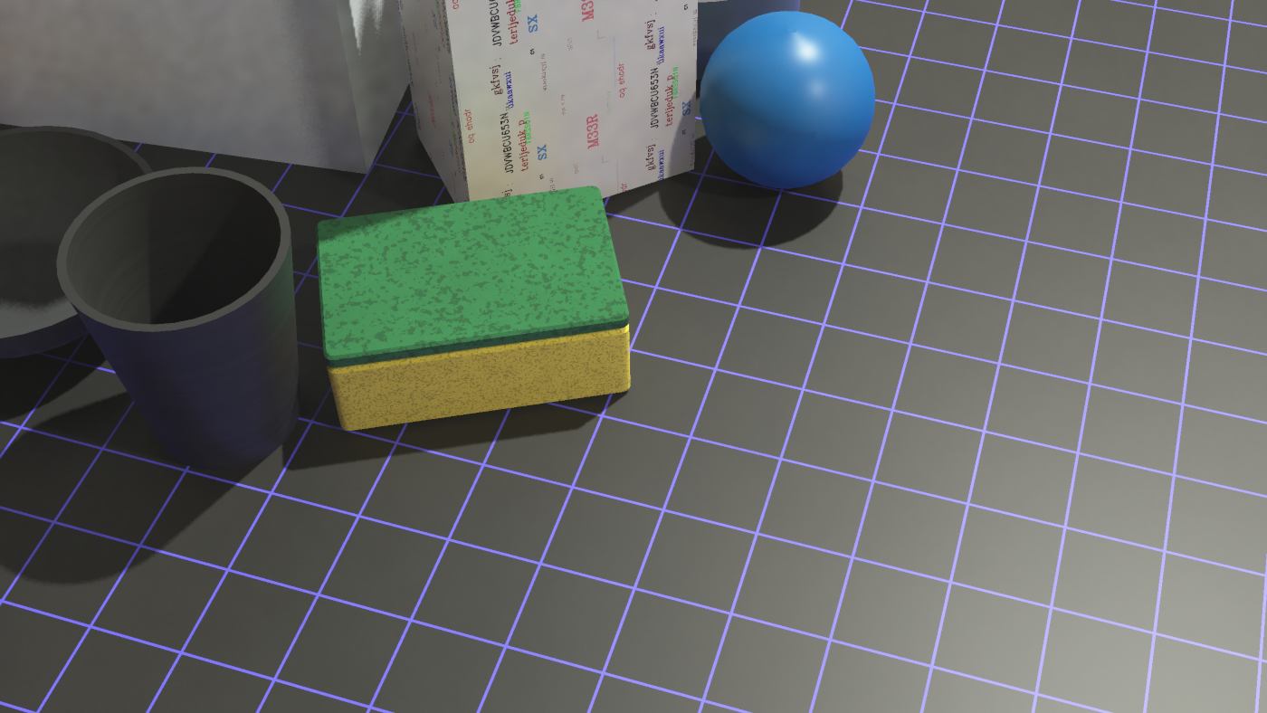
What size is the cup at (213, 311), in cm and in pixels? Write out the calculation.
Real span ≈ 10.0 cm
Opposite edges: (129, 180), (291, 432)
Span in the image = sqrt((291 - 129)^2 + (432 - 180)^2) = 300 px
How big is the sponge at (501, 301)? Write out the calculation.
Real span ≈ 10.1 cm
Opposite edges: (322, 327), (621, 284)
Span in the image = sqrt((621 - 322)^2 + (327 - 284)^2) = 302 px
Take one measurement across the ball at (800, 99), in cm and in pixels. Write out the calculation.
Real span ≈ 6.5 cm
Opposite edges: (700, 99), (874, 99)
Span in the image = 874 - 700 = 174 px
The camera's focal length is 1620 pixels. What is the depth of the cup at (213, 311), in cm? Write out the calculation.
Depth = focal length * real span / span in the image = 1620 * 10.0 / 300 = 54.0 cm
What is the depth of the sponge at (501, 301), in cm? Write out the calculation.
Depth = focal length * real span / span in the image = 1620 * 10.1 / 302 = 54.2 cm
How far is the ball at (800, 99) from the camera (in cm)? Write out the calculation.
Depth = focal length * real span / span in the image = 1620 * 6.5 / 174 = 60.5 cm
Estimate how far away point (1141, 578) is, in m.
0.521
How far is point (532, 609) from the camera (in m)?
0.516
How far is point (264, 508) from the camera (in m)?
0.543
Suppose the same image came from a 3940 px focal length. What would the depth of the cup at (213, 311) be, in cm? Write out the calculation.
Depth = focal length * real span / span in the image = 3940 * 10.0 / 300 = 131.3 cm
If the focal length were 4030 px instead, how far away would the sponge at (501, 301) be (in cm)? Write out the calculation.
Depth = focal length * real span / span in the image = 4030 * 10.1 / 302 = 134.8 cm
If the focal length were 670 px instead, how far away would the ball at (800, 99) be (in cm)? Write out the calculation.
Depth = focal length * real span / span in the image = 670 * 6.5 / 174 = 25.0 cm
